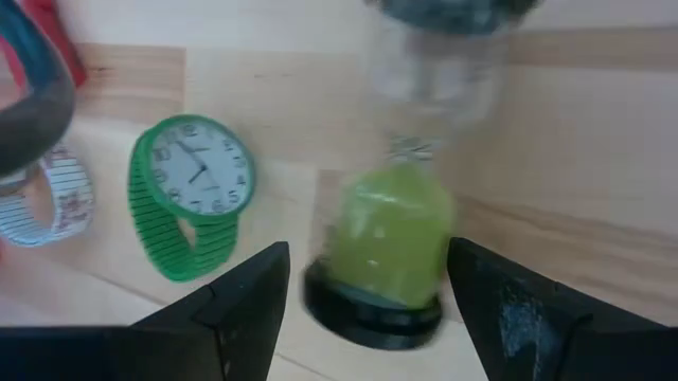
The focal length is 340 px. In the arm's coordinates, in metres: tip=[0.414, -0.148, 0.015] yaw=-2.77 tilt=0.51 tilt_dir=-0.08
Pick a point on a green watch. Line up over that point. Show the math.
Green watch: at (192, 163)
Where the gripper would land: (372, 253)
Offset right in the picture ≈ -0.066 m
Offset up in the picture ≈ 0.028 m
Picture right, in the arm's axes = (cos(yaw), sin(yaw)) = (cos(-2.77), sin(-2.77)) = (-0.932, -0.363)
Picture up, in the arm's axes = (-sin(yaw), cos(yaw)) = (0.363, -0.932)
Move = offset right × picture right + offset up × picture up = -0.066 × (-0.932, -0.363) + 0.028 × (0.363, -0.932) = (0.072, -0.002) m
New position = tip + move = (0.414, -0.148) + (0.072, -0.002) = (0.486, -0.150) m
Distance to move = √(0.072² + (-0.002)²) = 0.072 m
Lined up already (within 0.02 m)? 0.072 ≥ 0.02, so no
